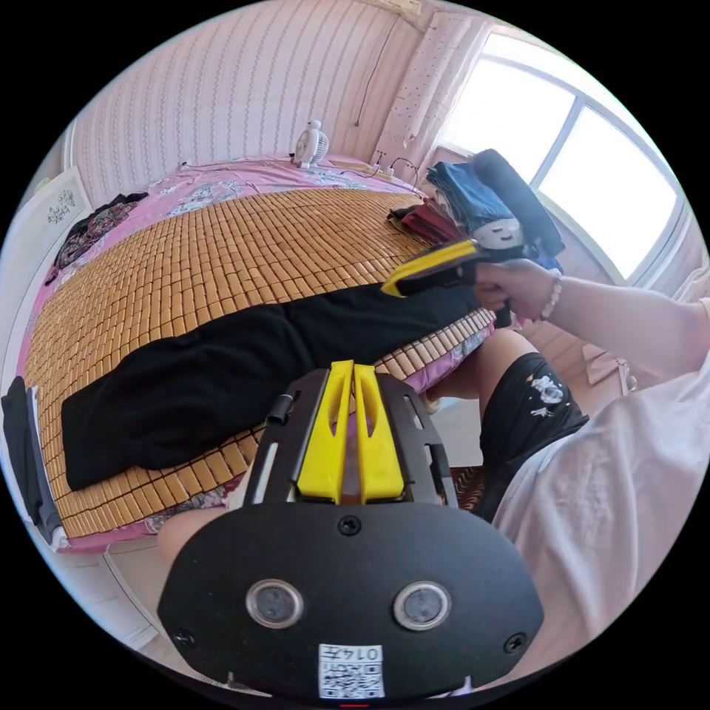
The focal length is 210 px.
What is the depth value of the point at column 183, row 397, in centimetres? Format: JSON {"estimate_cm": 21.9}
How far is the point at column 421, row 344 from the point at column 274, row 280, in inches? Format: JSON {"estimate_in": 12.3}
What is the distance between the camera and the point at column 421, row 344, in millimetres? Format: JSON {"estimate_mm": 376}
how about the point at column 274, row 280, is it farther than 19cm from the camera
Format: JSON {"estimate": true}
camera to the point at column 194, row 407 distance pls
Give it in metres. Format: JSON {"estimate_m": 0.220}
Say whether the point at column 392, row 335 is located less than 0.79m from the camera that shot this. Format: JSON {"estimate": true}
